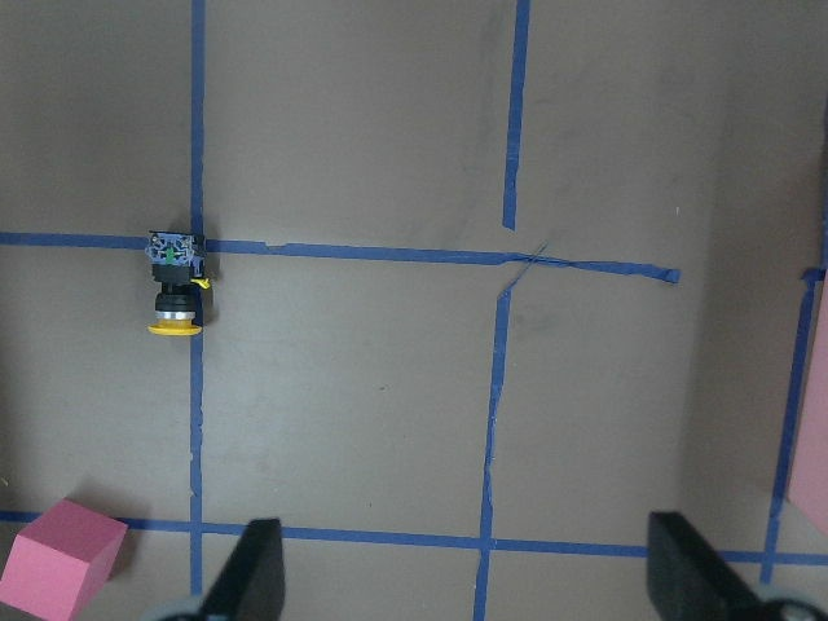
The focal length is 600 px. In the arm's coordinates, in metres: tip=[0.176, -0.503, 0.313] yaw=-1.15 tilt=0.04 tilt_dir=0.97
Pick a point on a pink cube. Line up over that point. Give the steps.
Pink cube: pixel (61, 556)
Spot straight below the gripper: (442, 355)
Gap right in the image: about -0.289 m
Gap up in the image: about -0.139 m
Image right, in the arm's axes = (cos(yaw), sin(yaw)) = (cos(-1.15), sin(-1.15)) = (0.408, -0.913)
Image up, in the arm's axes = (-sin(yaw), cos(yaw)) = (0.913, 0.408)
Move = gap right * image right + gap up * image up = -0.289 * (0.408, -0.913) + (-0.139) * (0.913, 0.408) = (-0.245, 0.207) m
New position = tip + move = (0.176, -0.503) + (-0.245, 0.207) = (-0.069, -0.296) m
Distance to move = sqrt((-0.245)^2 + 0.207^2) = 0.321 m
Lined up already (within 0.02 m)? 0.321 >= 0.02, so no
